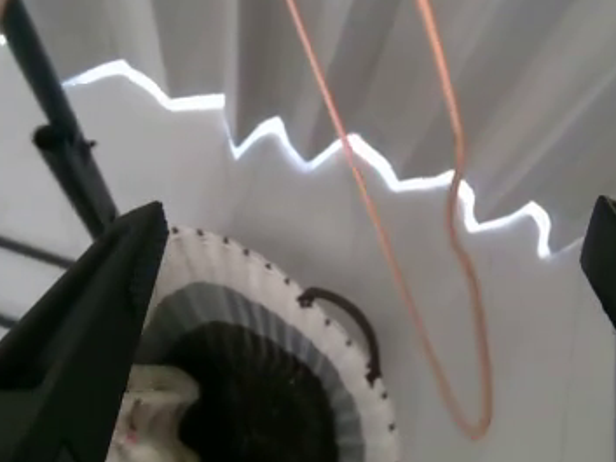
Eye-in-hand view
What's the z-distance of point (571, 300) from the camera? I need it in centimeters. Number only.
132.5

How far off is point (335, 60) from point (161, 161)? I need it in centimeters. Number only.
46.5

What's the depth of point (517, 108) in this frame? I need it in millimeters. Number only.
1012

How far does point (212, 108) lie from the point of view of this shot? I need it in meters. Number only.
1.357

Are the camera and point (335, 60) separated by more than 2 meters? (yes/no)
no

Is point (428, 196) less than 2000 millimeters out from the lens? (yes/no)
yes

